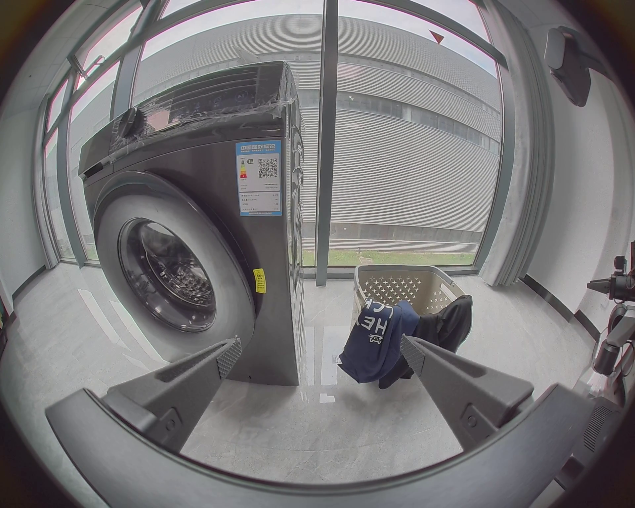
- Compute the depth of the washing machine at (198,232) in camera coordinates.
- 226 millimetres
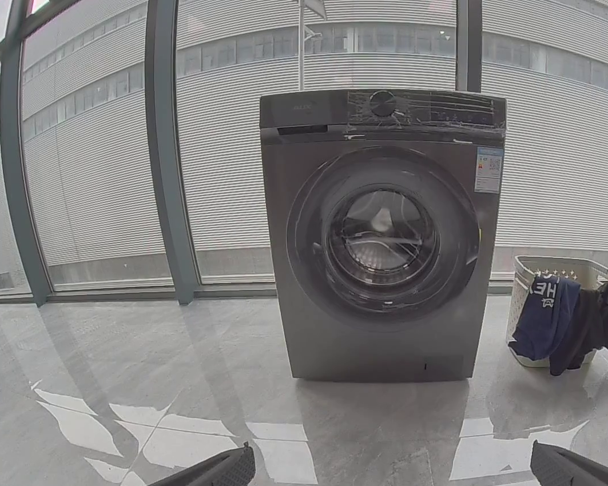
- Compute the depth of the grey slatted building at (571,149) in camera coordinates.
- 1175 millimetres
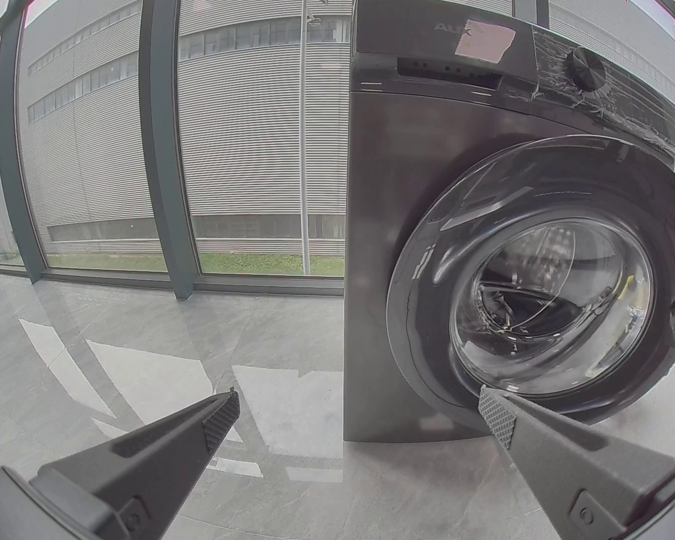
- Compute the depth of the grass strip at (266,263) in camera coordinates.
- 1224 millimetres
